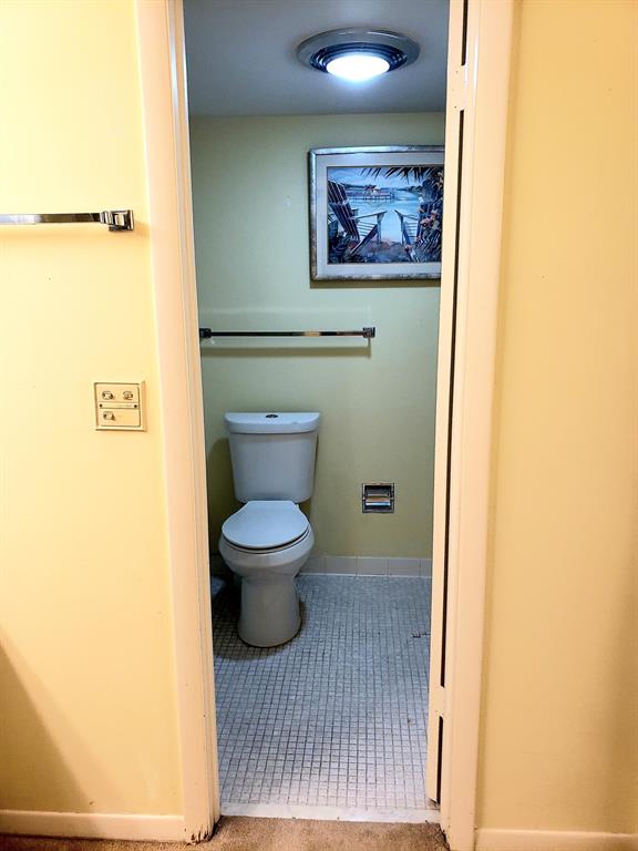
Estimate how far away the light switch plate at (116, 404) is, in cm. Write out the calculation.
Edge pixels: (94, 407), (143, 407)
True span ≈ 11.0 cm
Apparent span = 143 - 94 = 49 px
Focal length ≈ 640 px
Distance from the camera = focal length * true span / apparent span = 640 * 11.0 / 49 = 143.7 cm
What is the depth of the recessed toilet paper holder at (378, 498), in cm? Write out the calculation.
Edge pixels: (361, 498), (395, 498)
True span ≈ 16.3 cm
Apparent span = 395 - 361 = 34 px
Distance from the camera = focal length * true span / apparent span = 640 * 16.3 / 34 = 306.8 cm
